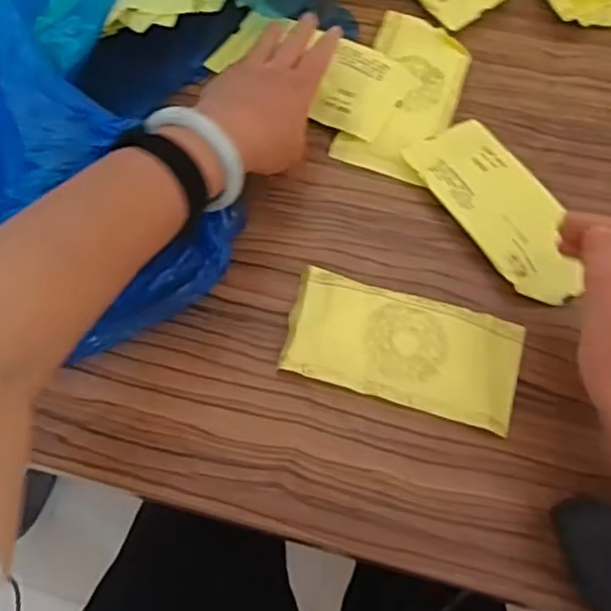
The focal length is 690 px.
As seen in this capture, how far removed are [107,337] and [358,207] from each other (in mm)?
221

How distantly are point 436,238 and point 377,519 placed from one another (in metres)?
0.220

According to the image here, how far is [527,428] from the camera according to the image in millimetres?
479

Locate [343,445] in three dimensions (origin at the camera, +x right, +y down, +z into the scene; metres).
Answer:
(0.026, 0.095, 0.468)

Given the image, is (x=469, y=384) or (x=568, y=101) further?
(x=568, y=101)

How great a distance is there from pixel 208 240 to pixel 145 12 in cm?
22.3

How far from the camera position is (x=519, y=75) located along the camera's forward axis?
0.621 m

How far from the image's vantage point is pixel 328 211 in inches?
21.63

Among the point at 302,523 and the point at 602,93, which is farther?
the point at 602,93

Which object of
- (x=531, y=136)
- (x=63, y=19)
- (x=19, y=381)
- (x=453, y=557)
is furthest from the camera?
(x=531, y=136)

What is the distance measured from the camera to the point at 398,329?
19.33 inches

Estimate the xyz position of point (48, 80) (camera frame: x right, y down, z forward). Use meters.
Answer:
(-0.175, -0.154, 0.462)

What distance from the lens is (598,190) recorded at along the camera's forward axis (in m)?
0.569

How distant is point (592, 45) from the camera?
0.625 meters

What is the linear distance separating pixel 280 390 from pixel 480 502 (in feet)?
0.495

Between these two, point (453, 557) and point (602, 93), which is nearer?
point (453, 557)

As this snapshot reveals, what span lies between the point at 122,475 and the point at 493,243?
0.317 meters

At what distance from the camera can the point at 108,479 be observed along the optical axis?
0.457 meters

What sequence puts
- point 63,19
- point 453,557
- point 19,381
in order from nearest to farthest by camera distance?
point 19,381 < point 453,557 < point 63,19

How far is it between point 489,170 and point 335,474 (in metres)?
0.276

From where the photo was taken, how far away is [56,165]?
0.461 m

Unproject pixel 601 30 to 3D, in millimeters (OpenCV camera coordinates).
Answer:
(271, -252, 632)

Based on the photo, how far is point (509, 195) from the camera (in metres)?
0.546
